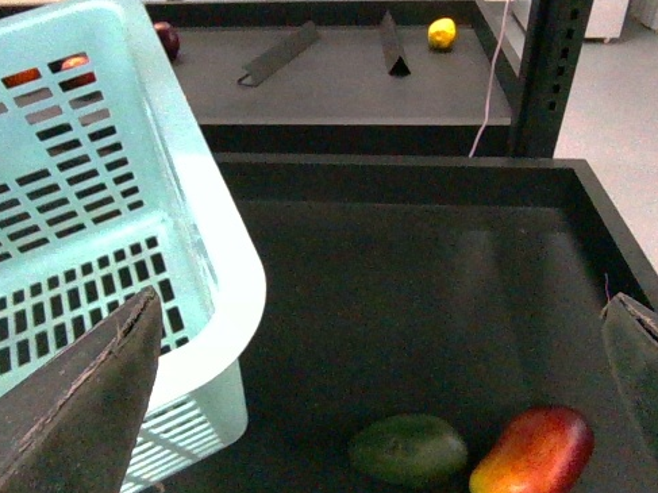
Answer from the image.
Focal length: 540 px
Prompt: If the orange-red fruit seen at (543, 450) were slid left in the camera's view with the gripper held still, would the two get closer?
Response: Yes.

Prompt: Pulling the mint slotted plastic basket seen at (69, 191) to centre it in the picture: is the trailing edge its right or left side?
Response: Left.

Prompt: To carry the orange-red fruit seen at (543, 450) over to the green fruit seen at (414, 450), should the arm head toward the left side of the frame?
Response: Yes.

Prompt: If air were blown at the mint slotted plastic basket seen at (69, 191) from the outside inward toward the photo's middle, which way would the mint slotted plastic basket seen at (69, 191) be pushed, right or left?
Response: Right.

